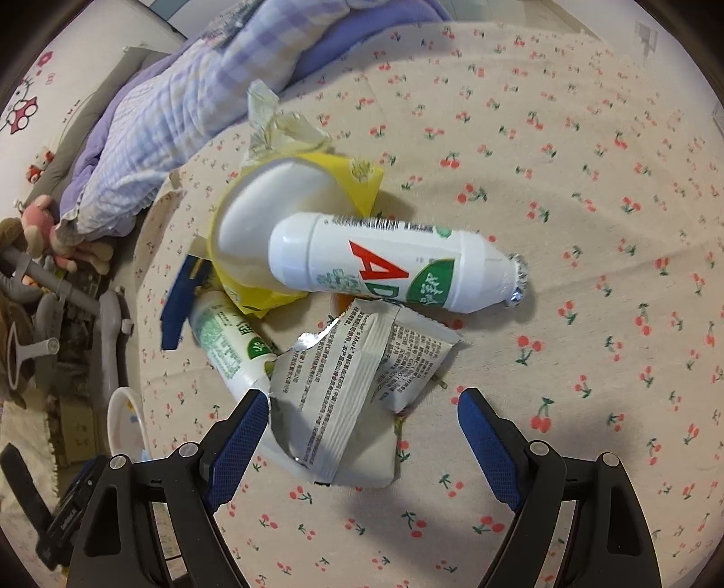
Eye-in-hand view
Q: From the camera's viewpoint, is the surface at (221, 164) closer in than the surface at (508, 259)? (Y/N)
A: N
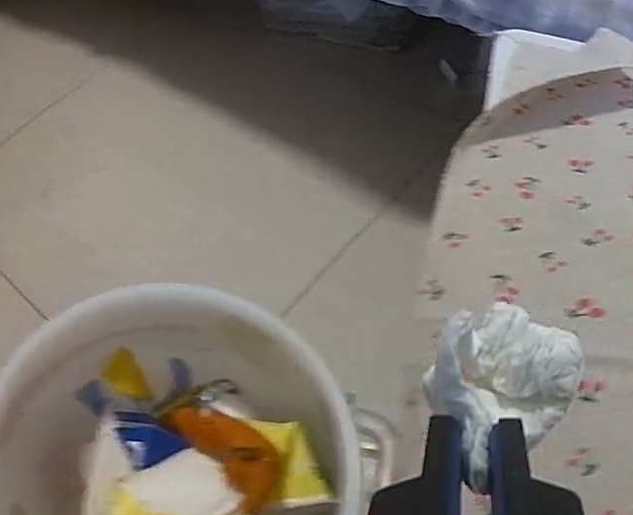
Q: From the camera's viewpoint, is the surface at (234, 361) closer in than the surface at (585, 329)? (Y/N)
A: N
